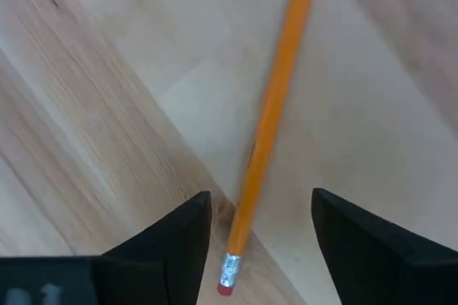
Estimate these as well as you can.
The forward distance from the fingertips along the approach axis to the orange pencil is 0.4in.
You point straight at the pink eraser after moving 0.6in to the left and 1.7in down.
